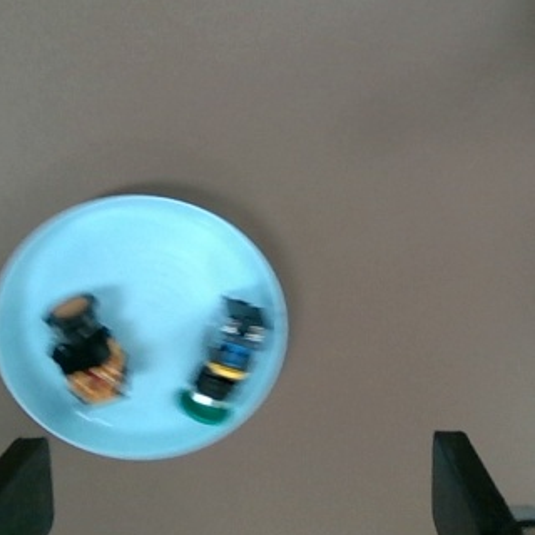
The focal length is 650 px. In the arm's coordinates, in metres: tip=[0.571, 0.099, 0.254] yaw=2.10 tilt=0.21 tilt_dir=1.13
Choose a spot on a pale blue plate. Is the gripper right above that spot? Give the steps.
Pale blue plate: at (159, 259)
Where the gripper would land: (220, 196)
Offset right in the picture ≈ -0.042 m
Offset up in the picture ≈ -0.039 m
Picture right, in the arm's axes = (cos(yaw), sin(yaw)) = (cos(2.10), sin(2.10)) = (-0.505, 0.863)
Picture up, in the arm's axes = (-sin(yaw), cos(yaw)) = (-0.863, -0.505)
Move = offset right × picture right + offset up × picture up = -0.042 × (-0.505, 0.863) + (-0.039) × (-0.863, -0.505) = (0.055, -0.017) m
Goal = tip + move = (0.571, 0.099) + (0.055, -0.017) = (0.626, 0.082) m
Distance to move = √(0.055² + (-0.017)²) = 0.058 m
Lined up (within 0.02 m)? 0.058 ≥ 0.02, so no
